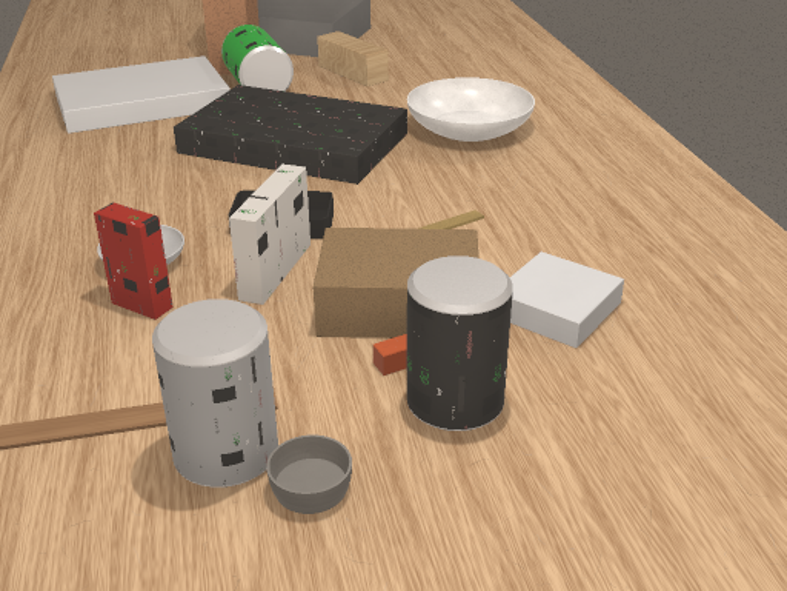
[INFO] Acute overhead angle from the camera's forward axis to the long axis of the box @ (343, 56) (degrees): 40
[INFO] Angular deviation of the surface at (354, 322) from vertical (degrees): 0
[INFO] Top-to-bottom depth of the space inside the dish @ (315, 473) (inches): 0.7
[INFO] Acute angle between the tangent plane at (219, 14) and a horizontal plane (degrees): 90
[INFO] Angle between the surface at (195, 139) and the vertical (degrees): 1
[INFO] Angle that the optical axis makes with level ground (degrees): 33
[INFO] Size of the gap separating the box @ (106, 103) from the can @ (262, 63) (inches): 0.7
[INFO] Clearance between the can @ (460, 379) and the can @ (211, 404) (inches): 4.0
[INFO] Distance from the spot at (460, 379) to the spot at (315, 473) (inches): 4.7
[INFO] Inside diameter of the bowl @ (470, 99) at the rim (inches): 6.0
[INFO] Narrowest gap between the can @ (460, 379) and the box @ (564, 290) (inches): 3.2
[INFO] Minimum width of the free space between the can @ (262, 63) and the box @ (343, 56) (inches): 2.7
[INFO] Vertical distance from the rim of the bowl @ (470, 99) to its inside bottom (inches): 1.3
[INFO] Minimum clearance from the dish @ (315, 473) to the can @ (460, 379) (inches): 2.8
